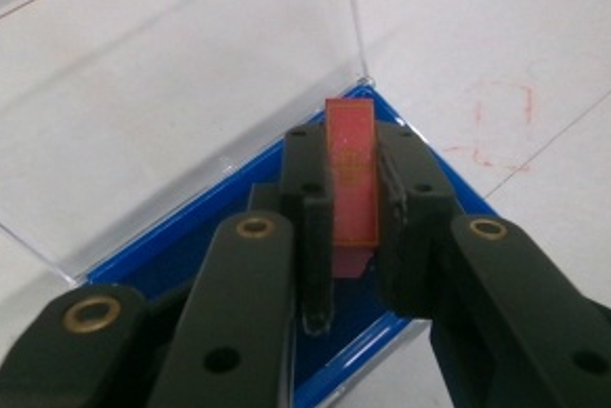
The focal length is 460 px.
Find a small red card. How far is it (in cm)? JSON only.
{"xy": [353, 167], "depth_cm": 10.9}
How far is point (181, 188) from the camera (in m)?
0.187
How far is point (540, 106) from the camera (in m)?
0.203
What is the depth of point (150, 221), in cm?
18.2
